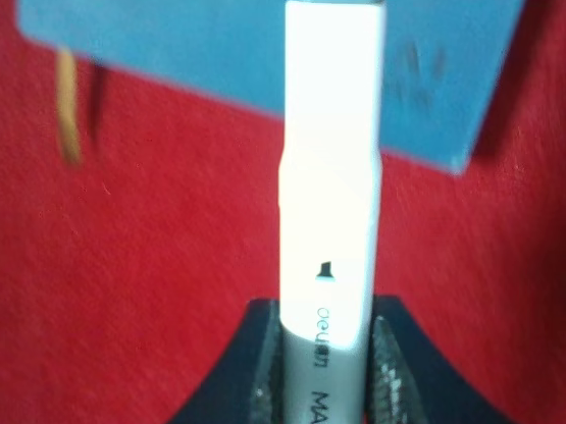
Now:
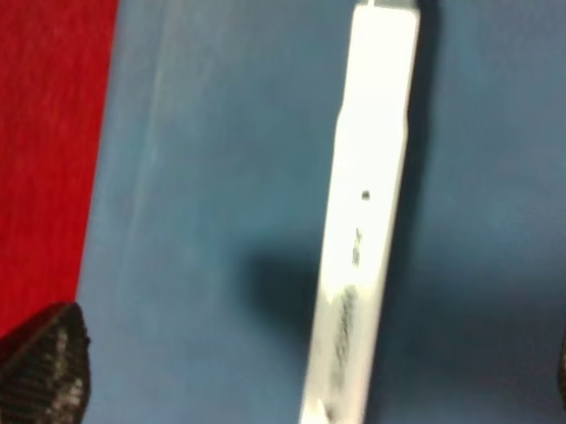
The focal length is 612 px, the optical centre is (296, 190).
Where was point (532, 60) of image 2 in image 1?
out of view
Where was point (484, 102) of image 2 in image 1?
out of view
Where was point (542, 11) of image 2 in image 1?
out of view
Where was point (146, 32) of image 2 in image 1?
out of view
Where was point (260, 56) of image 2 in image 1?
out of view
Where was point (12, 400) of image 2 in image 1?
on the gripper
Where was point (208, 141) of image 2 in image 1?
out of view
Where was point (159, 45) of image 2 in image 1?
out of view
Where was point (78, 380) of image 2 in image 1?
on the gripper
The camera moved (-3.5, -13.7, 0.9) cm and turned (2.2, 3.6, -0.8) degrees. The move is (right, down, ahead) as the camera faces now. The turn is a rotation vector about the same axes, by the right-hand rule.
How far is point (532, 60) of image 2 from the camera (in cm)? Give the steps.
In image 1: out of view, so can't triangulate
Depth by eye ≈ 14.1 cm
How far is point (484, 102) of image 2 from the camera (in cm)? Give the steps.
In image 1: out of view, so can't triangulate
Depth by eye ≈ 14.5 cm
